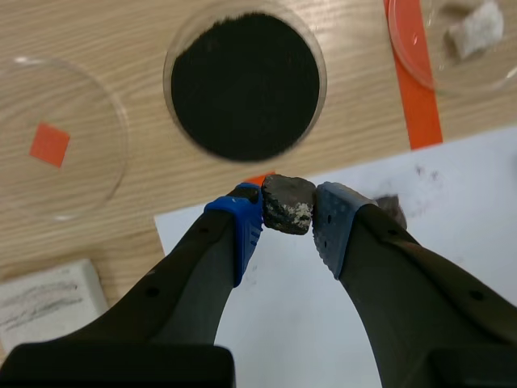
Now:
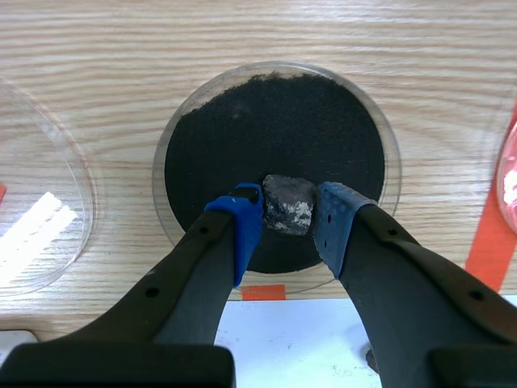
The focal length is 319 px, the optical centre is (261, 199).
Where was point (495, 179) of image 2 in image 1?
[395, 51]
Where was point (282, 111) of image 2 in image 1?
[238, 39]
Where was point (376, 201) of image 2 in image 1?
[318, 84]
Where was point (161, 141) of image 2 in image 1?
[167, 76]
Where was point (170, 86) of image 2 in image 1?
[167, 40]
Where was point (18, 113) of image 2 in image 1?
[77, 81]
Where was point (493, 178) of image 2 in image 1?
[393, 52]
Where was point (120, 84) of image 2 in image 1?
[137, 47]
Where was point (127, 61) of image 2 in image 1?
[140, 32]
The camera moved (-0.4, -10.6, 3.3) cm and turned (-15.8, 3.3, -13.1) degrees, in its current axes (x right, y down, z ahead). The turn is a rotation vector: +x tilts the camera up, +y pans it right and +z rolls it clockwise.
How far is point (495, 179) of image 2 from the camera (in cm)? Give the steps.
In image 1: (395, 51)
Lens distortion: small
Without the rotation = (395, 51) rotated by (15.8, -3.3, 13.1) degrees = (440, -27)
Shift in y = -27 - 179 = -206 px
Pixels from centre = -27 - 199 = -226 px
Depth = (focal length * move down - pixels from centre * move ahead) / shift = (319 * (-10.6) - (-226) * 3.3) / (-206) = (-3381.4 - (-745.8)) / (-206) = -2635.6 / (-206) = 12.8 cm
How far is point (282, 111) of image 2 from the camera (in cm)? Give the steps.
In image 1: (238, 39)
Lens distortion: small
Without the rotation = (238, 39) rotated by (15.8, -3.3, 13.1) degrees = (269, -96)
Shift in y = -96 - 111 = -207 px
Pixels from centre = -96 - 199 = -295 px
Depth = (focal length * move down - pixels from centre * move ahead) / shift = (319 * (-10.6) - (-295) * 3.3) / (-207) = (-3381.4 - (-973.5)) / (-207) = -2407.9 / (-207) = 11.6 cm
